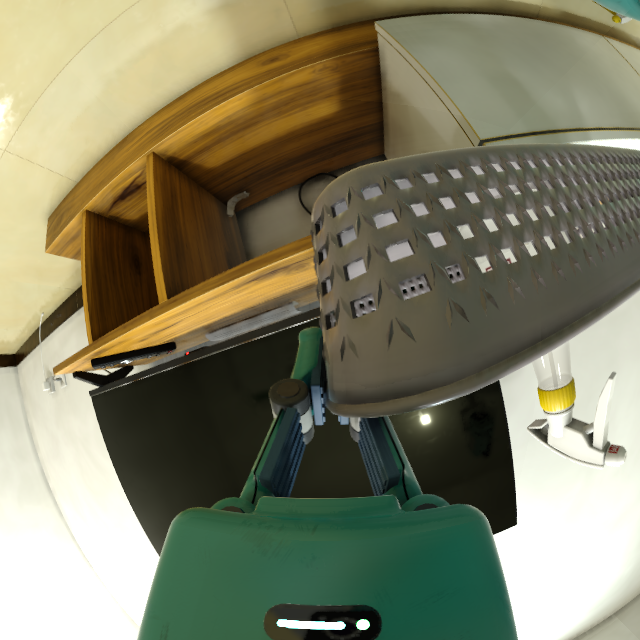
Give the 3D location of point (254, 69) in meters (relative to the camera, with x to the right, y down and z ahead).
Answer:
(-0.117, -0.449, 0.353)

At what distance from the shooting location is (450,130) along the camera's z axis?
27.7cm

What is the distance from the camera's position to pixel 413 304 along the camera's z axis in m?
0.069

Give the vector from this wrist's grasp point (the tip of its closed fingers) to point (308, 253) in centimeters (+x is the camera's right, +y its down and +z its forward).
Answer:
(-1.9, -10.1, 20.0)

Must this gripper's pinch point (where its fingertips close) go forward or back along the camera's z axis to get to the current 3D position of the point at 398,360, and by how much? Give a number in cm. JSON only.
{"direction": "back", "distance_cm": 6.7}

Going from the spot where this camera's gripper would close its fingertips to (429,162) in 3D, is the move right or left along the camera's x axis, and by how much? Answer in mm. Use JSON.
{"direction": "right", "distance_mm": 32}

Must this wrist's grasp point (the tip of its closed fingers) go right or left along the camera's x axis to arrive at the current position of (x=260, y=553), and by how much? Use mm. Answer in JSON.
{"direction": "left", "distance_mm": 16}

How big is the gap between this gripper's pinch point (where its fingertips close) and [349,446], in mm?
376

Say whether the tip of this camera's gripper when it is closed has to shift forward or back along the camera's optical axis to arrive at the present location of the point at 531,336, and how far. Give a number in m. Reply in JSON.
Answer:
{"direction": "back", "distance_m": 0.074}

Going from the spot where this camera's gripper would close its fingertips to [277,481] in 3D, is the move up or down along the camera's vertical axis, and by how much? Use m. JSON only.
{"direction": "down", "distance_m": 0.026}

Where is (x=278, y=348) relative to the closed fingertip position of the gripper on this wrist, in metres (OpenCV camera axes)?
(-0.077, 0.029, 0.348)

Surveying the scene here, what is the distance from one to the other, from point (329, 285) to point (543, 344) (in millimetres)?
214

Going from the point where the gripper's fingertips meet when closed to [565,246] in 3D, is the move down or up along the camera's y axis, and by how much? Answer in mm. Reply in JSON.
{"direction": "up", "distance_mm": 45}

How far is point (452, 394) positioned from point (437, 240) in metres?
0.195

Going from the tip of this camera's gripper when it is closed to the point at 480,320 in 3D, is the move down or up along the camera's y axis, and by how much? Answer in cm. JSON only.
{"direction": "up", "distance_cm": 2.0}

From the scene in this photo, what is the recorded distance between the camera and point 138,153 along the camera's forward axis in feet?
1.306

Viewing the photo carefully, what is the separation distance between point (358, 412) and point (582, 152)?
6.38 inches

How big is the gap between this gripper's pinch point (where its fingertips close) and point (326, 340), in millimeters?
44

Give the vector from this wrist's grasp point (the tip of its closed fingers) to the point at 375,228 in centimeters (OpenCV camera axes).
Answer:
(1.1, -4.7, -5.8)

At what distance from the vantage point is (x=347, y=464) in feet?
1.476
